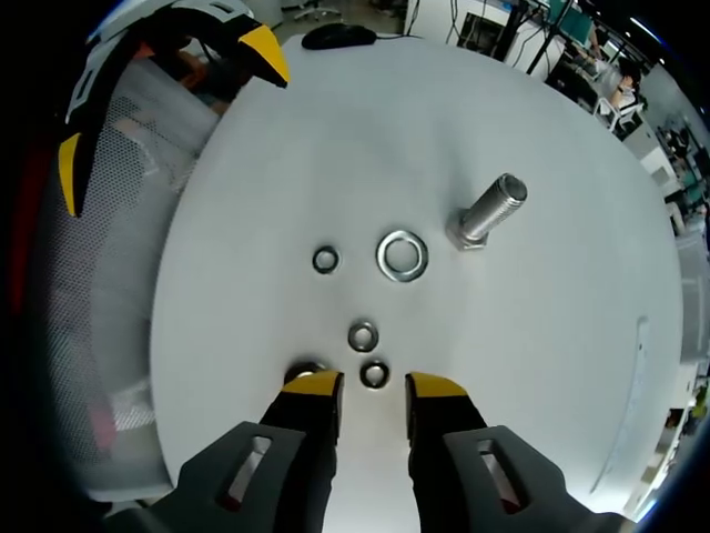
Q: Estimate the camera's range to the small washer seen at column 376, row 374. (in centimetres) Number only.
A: 13.6
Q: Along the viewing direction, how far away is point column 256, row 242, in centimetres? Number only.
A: 15.5
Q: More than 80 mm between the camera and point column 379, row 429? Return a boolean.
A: True
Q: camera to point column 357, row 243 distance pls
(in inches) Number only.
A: 6.1
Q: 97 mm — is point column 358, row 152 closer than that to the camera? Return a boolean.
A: False
